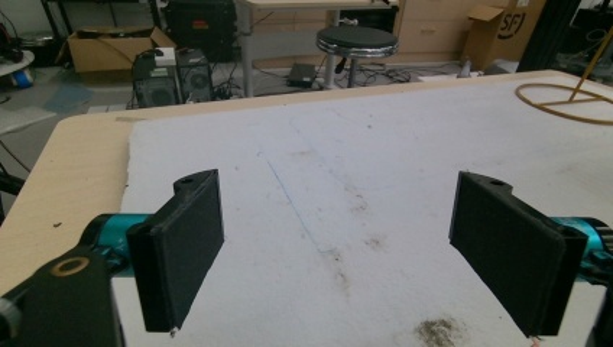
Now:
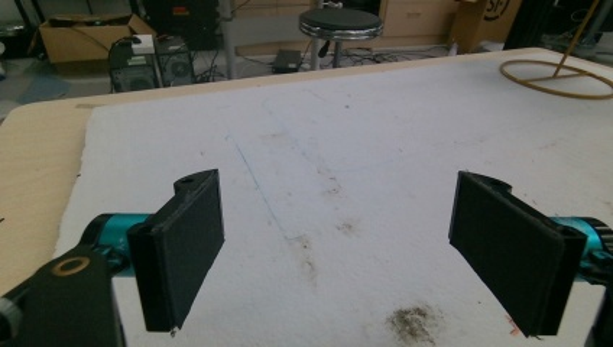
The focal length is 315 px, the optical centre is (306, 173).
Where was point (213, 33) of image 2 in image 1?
[230, 46]
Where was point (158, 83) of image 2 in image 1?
[177, 93]
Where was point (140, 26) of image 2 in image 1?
[162, 39]
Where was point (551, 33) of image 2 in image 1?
[566, 53]
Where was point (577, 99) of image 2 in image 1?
[593, 124]
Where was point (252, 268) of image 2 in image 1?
[289, 277]
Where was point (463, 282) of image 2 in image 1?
[484, 298]
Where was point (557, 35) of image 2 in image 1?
[572, 54]
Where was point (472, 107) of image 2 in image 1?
[489, 130]
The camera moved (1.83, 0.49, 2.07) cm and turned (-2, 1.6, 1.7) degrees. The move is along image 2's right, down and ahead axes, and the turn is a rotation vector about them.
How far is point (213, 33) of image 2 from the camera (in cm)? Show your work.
Match in image 1: (230, 46)
Lens distortion: small
Without the rotation = (230, 46) rotated by (2, -1.6, -1.7) degrees = (215, 35)
Parallax in x = 215 − 213 = 2 px, too small to triangulate
Depth ≈ 253.0 cm
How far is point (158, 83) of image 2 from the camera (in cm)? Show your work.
Match in image 1: (177, 93)
Lens distortion: small
Without the rotation = (177, 93) rotated by (2, -1.6, -1.7) degrees = (163, 84)
Parallax in x = 163 − 158 = 5 px, too small to triangulate
Depth ≈ 137.0 cm
